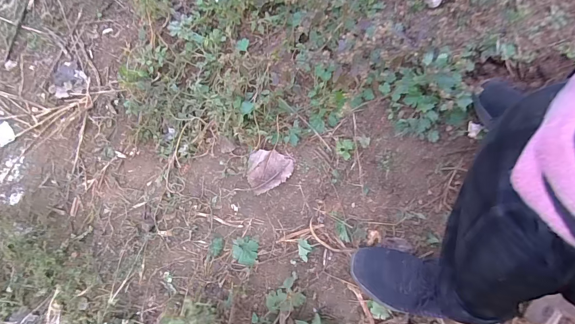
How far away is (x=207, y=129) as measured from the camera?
667 mm

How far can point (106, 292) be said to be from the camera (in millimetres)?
547

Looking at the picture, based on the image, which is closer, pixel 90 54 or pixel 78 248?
pixel 78 248

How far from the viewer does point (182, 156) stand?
65.5cm

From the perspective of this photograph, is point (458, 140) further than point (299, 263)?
Yes

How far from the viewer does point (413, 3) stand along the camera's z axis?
2.593ft

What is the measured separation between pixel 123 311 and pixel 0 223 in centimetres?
31.1

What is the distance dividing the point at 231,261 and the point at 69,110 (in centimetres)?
50.3

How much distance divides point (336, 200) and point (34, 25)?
876 mm

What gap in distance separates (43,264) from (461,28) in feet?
3.30

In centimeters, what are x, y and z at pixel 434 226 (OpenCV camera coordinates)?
(27.4, 12.2, 60.8)

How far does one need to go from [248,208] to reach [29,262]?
1.341 ft

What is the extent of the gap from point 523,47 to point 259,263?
2.427 ft

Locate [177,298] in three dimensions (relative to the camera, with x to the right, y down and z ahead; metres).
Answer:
(-0.196, 0.242, 0.547)

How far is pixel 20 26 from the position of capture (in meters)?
0.78

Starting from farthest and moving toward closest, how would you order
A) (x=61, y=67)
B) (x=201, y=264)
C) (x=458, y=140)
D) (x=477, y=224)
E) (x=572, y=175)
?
(x=61, y=67), (x=458, y=140), (x=201, y=264), (x=477, y=224), (x=572, y=175)

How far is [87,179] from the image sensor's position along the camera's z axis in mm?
633

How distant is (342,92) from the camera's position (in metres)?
0.70

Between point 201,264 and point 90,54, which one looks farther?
point 90,54

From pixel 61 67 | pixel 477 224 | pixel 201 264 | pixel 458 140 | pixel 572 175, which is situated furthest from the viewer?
pixel 61 67

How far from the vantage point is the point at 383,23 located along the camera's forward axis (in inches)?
30.69

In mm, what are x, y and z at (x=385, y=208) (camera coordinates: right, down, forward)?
(187, 90, 618)

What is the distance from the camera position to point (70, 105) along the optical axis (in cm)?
69.2
